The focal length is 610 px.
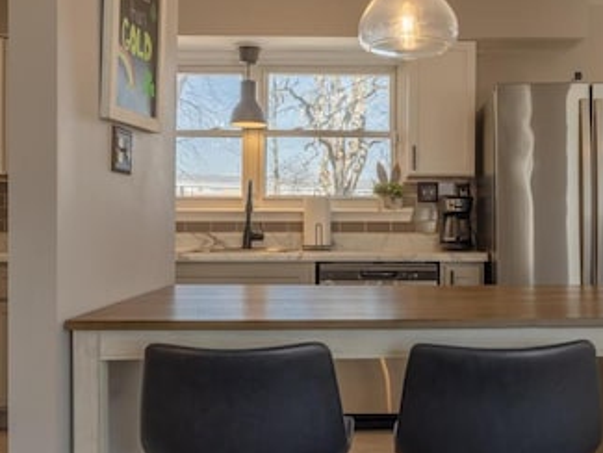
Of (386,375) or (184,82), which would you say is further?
(184,82)

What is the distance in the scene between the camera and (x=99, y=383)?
1620mm

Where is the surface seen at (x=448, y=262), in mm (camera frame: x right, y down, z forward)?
(862, 213, 3492)

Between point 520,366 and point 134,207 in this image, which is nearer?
point 520,366

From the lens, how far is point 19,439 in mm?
1596

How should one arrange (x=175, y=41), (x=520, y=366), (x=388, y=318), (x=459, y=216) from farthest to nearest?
(x=459, y=216) > (x=175, y=41) > (x=388, y=318) > (x=520, y=366)

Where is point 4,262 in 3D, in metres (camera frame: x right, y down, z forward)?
(-1.58, 0.19, 3.64)

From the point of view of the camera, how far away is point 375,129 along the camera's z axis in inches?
166

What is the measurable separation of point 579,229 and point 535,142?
1.79ft

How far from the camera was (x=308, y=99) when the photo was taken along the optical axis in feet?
14.1

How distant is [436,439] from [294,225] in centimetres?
294

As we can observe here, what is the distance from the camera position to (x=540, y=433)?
128cm

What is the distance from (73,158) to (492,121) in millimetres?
2464

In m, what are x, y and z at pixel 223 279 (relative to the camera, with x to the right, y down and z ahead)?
(-0.42, 0.30, 3.60)

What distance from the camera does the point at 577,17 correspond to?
3.57m

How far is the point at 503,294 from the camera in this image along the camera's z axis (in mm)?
1893

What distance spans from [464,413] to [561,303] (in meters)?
0.54

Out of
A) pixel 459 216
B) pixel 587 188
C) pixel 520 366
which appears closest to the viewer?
pixel 520 366

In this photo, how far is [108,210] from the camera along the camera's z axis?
1863 millimetres

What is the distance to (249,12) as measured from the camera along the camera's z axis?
387 centimetres

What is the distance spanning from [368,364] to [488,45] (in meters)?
2.23

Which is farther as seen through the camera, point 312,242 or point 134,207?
point 312,242

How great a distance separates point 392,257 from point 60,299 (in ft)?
7.27
